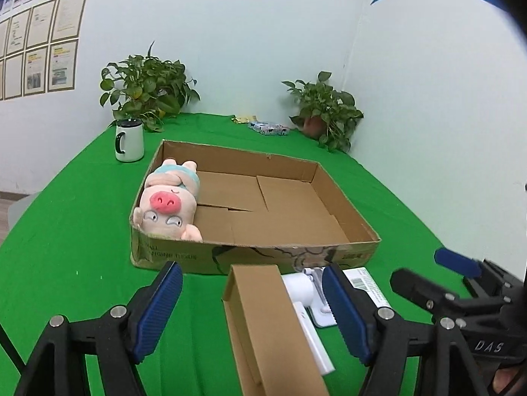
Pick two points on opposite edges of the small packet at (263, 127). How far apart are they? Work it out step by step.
Actual span ≈ 21.2 cm
Edges: (248, 126), (289, 131)
Span in pixels = √((289 - 248)² + (131 - 126)²) = 41 px
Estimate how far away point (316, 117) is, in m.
1.155
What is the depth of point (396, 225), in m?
0.619
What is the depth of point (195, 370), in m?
0.214
